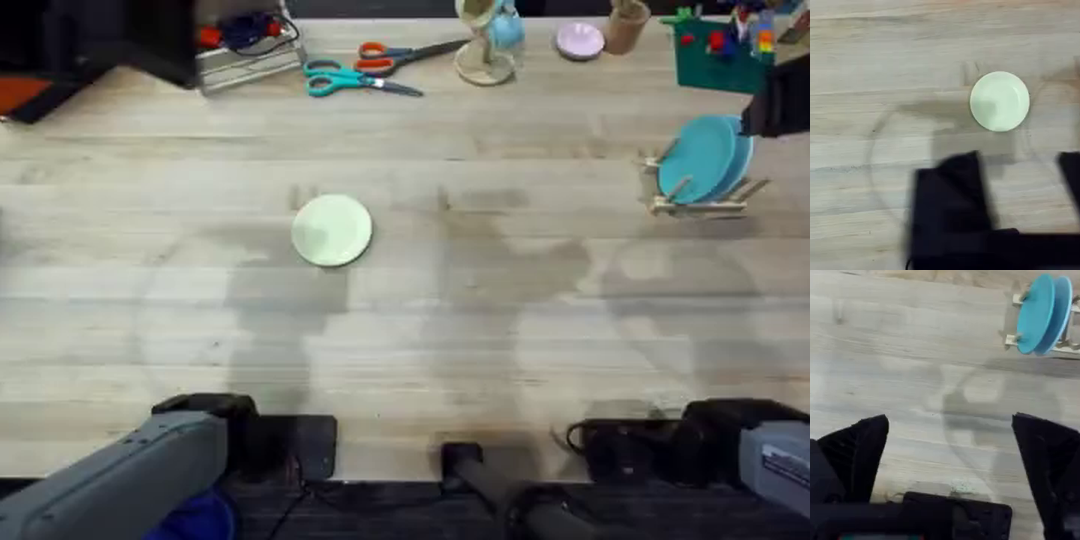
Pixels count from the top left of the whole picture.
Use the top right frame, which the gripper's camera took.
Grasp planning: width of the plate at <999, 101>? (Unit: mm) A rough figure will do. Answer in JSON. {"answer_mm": 118}
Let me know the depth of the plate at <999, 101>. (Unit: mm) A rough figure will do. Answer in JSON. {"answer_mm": 528}
